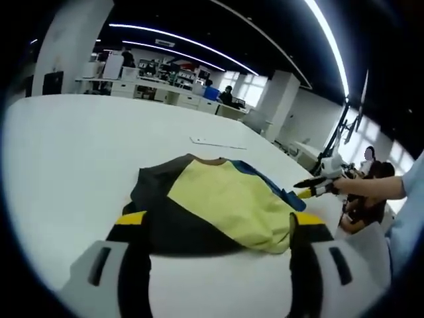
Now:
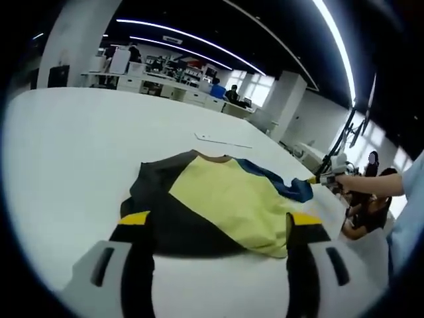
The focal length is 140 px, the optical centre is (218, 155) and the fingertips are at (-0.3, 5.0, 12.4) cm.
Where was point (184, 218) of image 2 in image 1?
[182, 219]
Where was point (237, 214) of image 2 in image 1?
[234, 214]
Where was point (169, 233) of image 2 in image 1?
[169, 234]
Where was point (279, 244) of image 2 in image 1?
[275, 240]
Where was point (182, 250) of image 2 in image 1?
[182, 249]
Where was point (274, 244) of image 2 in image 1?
[271, 240]
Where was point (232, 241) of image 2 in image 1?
[230, 239]
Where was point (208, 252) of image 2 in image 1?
[206, 250]
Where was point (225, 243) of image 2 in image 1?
[222, 241]
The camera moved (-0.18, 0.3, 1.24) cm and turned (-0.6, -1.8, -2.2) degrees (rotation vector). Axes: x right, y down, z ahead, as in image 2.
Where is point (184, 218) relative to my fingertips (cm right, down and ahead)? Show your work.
Same point in image 1: (182, 219)
Lens distortion: small
With the camera's turn undone = (182, 219) rotated by (0.6, 1.8, 2.2) degrees = (184, 215)
Disparity in y = 215 - 218 = -3 px, too small to triangulate
Estimated depth: about 19.1 cm
Right of the camera: about -5.1 cm
Down from the camera: about 9.5 cm
Offset = (right, down, depth) - fingertips = (-5.1, 9.5, 19.1) - (-0.3, 5.0, 12.4) = (-4.8, 4.5, 6.7) cm
Between the fingers? no
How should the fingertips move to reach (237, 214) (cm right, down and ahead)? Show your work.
Same point in image 1: (234, 214)
Lens distortion: small
With the camera's turn undone = (234, 214) rotated by (0.6, 1.8, 2.2) degrees = (236, 213)
Disparity in x = 236 - 237 = -1 px, too small to triangulate
Estimated depth: about 22.5 cm
Right of the camera: about 3.3 cm
Down from the camera: about 10.3 cm
Offset = (right, down, depth) - fingertips = (3.3, 10.3, 22.5) - (-0.3, 5.0, 12.4) = (3.6, 5.3, 10.1) cm
Between the fingers? no
